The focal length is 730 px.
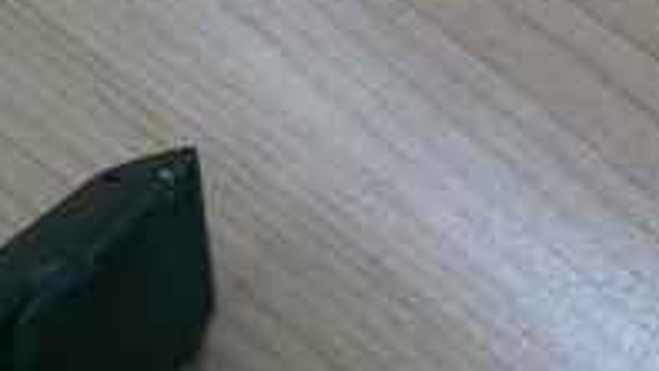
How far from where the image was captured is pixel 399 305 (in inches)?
3.94

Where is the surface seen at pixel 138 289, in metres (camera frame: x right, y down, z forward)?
(-0.018, 0.010, 0.075)

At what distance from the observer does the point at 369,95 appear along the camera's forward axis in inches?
4.48

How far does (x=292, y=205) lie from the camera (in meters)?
0.11

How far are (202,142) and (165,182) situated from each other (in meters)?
0.04

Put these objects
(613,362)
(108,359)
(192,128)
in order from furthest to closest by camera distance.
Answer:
1. (192,128)
2. (613,362)
3. (108,359)

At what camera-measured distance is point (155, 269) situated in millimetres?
78

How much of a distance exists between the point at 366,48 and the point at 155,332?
0.06m

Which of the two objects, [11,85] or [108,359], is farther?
[11,85]

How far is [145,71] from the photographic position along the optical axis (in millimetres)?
123

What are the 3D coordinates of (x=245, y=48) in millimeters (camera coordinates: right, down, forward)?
(-13, -22, 122)

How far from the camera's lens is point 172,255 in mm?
82

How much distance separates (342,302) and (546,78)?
0.05 m

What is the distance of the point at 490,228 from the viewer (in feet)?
0.33

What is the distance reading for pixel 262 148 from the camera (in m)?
0.11

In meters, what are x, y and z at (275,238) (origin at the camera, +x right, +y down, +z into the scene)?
(-0.007, 0.007, 0.108)

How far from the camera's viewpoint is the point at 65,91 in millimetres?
124

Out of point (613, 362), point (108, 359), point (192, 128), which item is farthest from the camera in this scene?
point (192, 128)

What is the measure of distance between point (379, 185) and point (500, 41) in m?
0.03

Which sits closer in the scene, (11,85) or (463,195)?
(463,195)

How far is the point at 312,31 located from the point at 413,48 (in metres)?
0.02

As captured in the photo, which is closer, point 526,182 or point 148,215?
point 148,215
